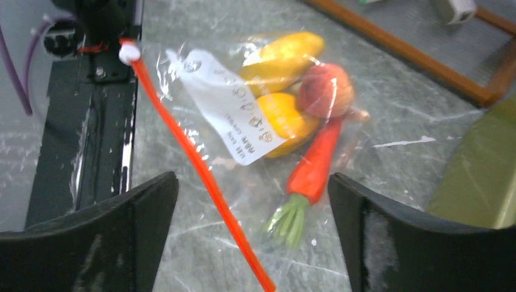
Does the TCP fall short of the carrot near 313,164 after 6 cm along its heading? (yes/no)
Yes
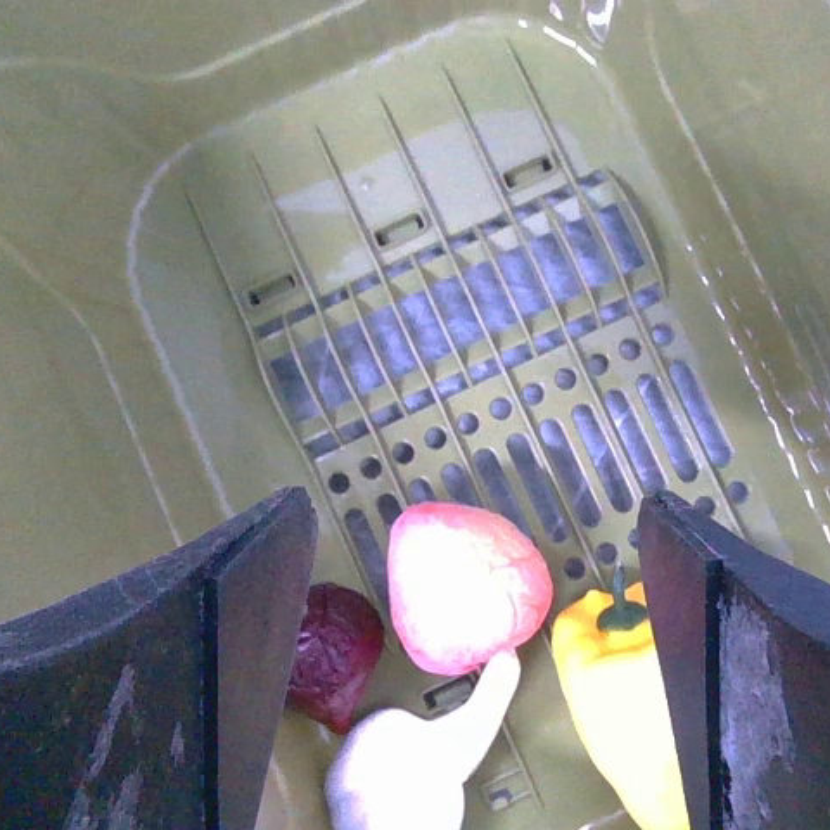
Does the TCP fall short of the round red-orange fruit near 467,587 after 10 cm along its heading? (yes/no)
No
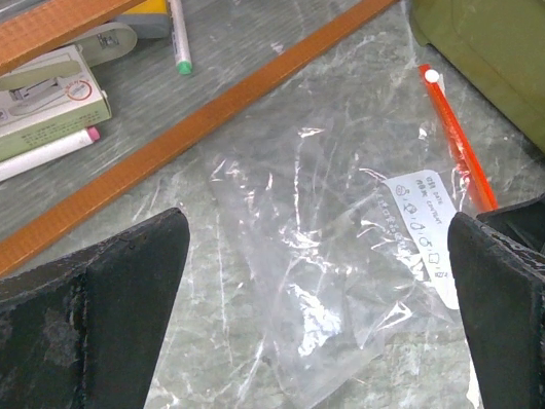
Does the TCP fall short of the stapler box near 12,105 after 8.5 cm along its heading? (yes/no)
Yes
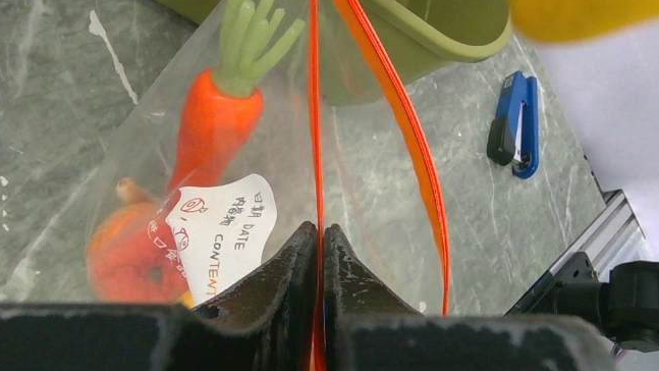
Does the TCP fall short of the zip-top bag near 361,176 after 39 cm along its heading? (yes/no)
No
